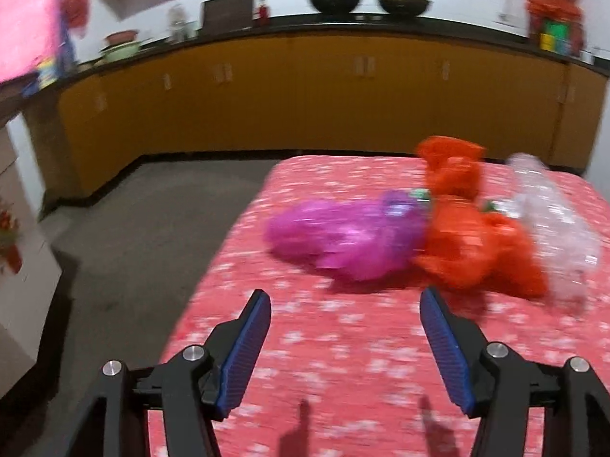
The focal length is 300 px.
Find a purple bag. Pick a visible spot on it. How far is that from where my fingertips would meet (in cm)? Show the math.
Where the fingertips would meet: at (346, 295), depth ≈ 13.1 cm
Purple bag: at (364, 240), depth ≈ 22.2 cm
Forward = object depth − fingertip depth = 22.2 − 13.1 = 9.1 cm
Right of the fingertips ≈ 1.4 cm
Down from the fingertips ≈ -1.8 cm
Straight-line distance = √(forward² + right² + down²) = √(9.1² + 1.4² + (-1.8)²) = 9.4 cm
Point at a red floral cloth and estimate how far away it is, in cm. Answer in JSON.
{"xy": [346, 432], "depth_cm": 13.8}
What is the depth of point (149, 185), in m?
1.497
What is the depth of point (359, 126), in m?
1.548
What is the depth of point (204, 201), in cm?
133.1
